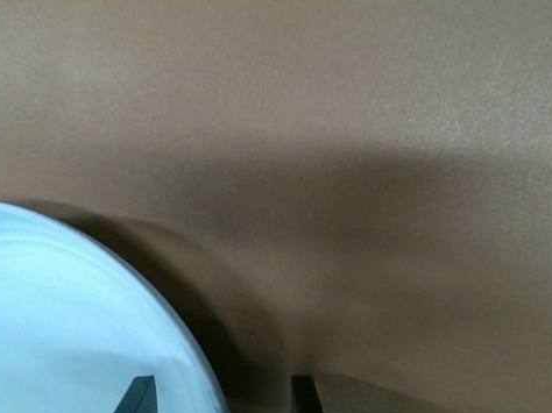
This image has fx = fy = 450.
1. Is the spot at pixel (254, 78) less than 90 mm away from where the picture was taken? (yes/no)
no
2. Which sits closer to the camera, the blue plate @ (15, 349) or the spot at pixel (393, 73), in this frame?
Of the blue plate @ (15, 349) and the spot at pixel (393, 73), the shallower in depth is the spot at pixel (393, 73).
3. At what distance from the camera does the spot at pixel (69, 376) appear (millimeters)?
Seen from the camera, the spot at pixel (69, 376) lies at a depth of 187 mm.
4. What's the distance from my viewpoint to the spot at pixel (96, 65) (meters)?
Measured from the camera, the spot at pixel (96, 65) is 0.174 m away.
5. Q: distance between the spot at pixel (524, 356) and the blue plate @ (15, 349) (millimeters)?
The real-world distance between the spot at pixel (524, 356) and the blue plate @ (15, 349) is approximately 204 mm.
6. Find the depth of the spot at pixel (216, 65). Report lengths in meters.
The camera sees the spot at pixel (216, 65) at a depth of 0.161 m.
